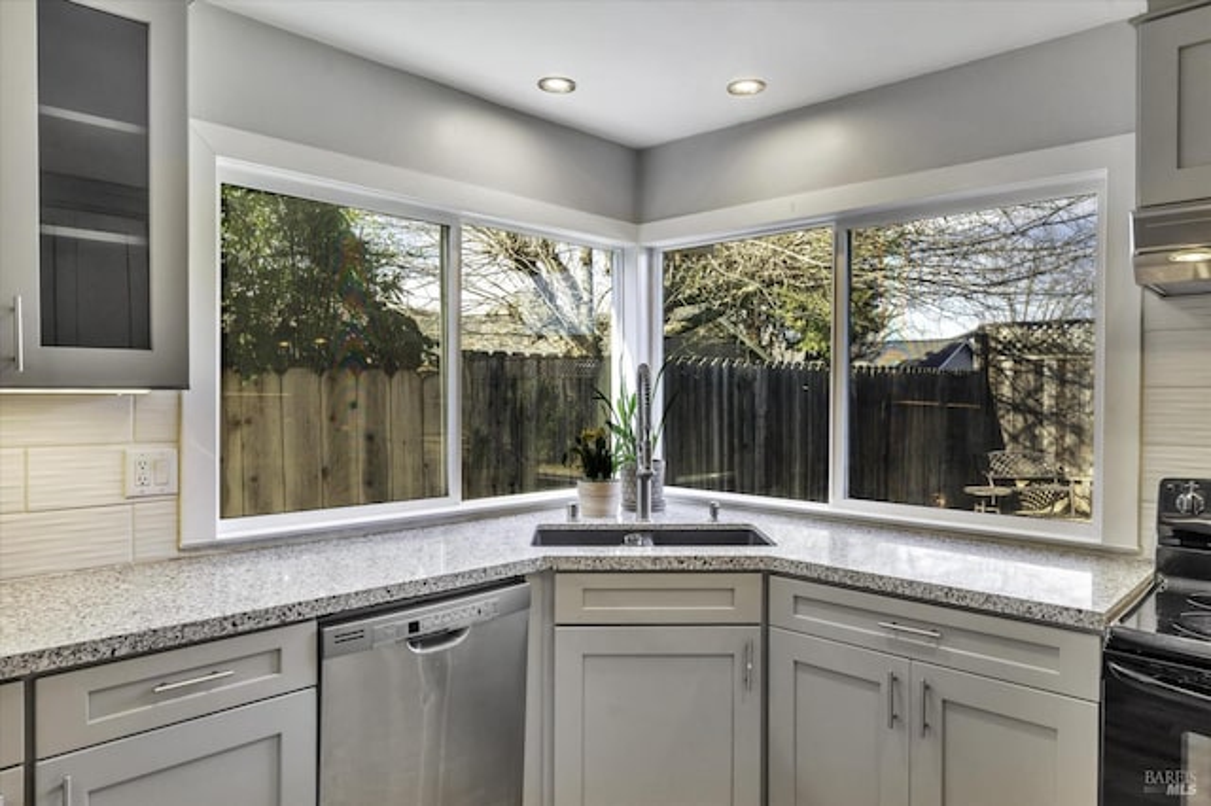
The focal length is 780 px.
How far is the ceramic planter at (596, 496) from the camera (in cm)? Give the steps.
Opposite edges: (577, 499), (621, 499)
Real size ≈ 15.7 cm
Size in the image = 621 − 577 = 44 px
Depth = focal length × real size ÷ size in the image = 780 × 15.7 ÷ 44 = 278.3 cm
